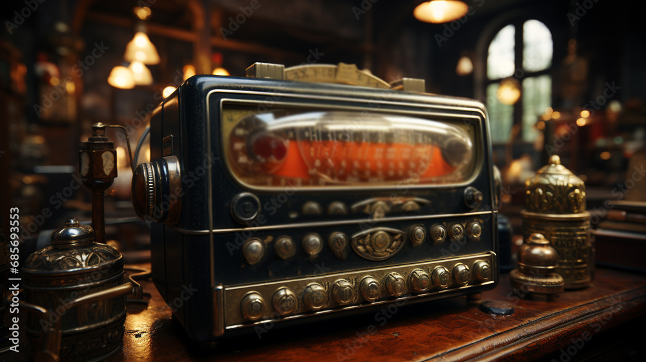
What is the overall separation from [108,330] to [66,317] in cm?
7

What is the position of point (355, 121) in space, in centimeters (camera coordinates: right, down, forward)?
(7, -12, 77)

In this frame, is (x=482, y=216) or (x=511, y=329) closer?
(x=511, y=329)

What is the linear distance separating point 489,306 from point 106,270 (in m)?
0.76

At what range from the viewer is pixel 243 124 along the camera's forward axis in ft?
2.21

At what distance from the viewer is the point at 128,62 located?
5.09 m

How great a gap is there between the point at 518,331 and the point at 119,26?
24.3ft

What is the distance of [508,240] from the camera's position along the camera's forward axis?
1127mm

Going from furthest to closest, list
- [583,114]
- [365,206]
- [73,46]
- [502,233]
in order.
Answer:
[583,114] → [73,46] → [502,233] → [365,206]

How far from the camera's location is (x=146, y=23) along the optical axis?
6293mm

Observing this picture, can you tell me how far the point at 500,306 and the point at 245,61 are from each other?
7.53 meters

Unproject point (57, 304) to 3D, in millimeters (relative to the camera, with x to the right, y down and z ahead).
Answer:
(-401, 185, 575)

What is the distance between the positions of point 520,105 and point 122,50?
7.62m

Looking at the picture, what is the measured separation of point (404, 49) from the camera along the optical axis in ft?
21.4

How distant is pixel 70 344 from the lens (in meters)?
0.58

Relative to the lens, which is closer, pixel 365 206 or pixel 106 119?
pixel 365 206

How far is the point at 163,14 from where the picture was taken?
6090 millimetres

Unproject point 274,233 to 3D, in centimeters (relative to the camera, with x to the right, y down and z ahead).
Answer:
(-9, 9, 67)

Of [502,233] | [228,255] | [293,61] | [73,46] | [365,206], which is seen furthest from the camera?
[293,61]

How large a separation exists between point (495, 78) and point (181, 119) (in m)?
8.76

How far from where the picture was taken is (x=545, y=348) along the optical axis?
0.71m

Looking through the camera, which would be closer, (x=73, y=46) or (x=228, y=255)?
(x=228, y=255)

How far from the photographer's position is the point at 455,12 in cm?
246
